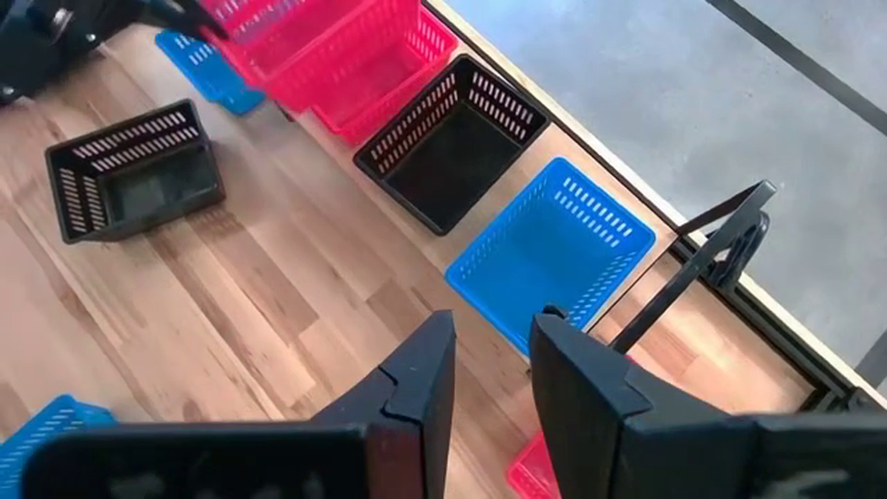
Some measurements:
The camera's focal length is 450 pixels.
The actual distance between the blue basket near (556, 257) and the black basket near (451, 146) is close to 0.157 meters.
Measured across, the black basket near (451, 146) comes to 0.155 meters.
